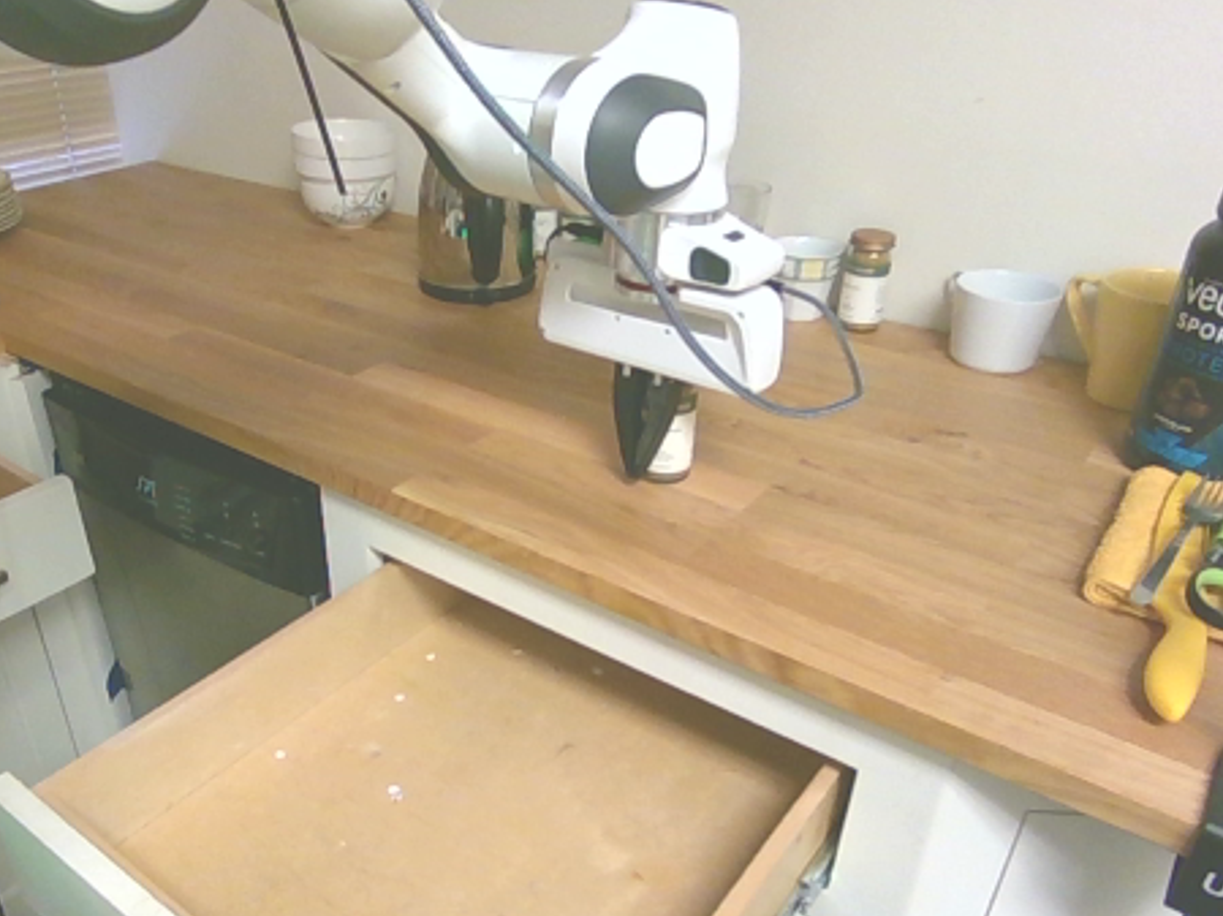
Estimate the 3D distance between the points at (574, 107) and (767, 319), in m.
0.205
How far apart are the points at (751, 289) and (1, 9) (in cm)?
52.1
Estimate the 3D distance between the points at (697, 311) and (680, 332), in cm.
2.1
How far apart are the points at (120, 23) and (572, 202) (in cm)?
37.4
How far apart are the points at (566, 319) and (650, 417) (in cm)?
10.3
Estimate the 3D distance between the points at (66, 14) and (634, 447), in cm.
59.2
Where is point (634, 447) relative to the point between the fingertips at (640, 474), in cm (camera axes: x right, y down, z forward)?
-0.6, -2.1, -1.3
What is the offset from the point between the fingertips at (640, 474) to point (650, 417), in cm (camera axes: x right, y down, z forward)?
0.2, -4.2, -4.2
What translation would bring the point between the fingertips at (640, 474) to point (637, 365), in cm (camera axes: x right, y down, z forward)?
-1.0, -8.1, -5.1
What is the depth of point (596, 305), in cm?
81.4
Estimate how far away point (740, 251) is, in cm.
72.0
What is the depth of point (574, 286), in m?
0.824
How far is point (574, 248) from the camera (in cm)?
82.4
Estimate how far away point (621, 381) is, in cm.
83.3
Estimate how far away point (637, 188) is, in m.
0.647
